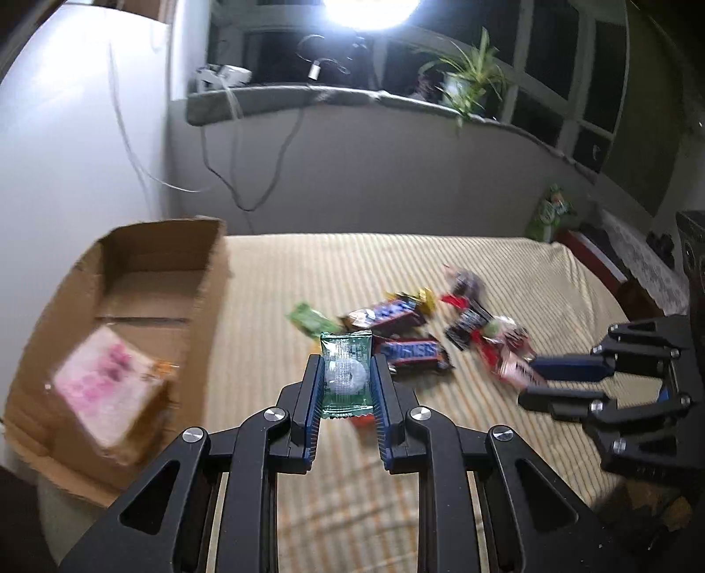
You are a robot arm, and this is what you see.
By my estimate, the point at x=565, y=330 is 27 cm from the camera.
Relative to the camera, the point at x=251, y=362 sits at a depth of 20 cm.
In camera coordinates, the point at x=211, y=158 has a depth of 50 cm.
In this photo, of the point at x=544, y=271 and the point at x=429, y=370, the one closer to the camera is the point at x=429, y=370.
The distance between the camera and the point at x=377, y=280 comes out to 30 cm.
